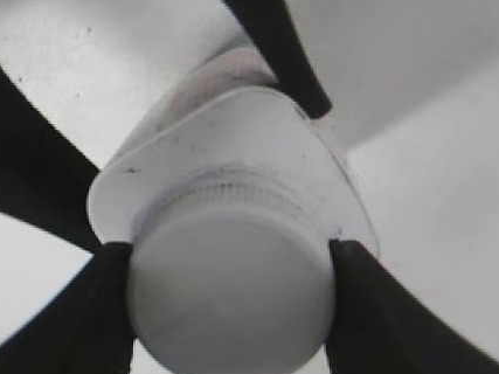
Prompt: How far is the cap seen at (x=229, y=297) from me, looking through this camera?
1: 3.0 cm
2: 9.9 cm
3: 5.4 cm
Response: 2

